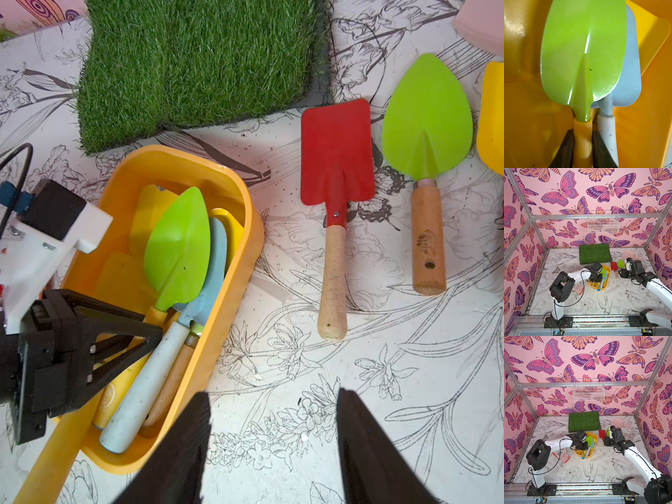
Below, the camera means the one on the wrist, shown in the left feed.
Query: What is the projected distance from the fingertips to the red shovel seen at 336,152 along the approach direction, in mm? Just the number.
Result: 213
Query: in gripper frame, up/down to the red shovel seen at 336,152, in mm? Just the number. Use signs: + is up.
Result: 43
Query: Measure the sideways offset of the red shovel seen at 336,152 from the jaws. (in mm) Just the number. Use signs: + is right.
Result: 57
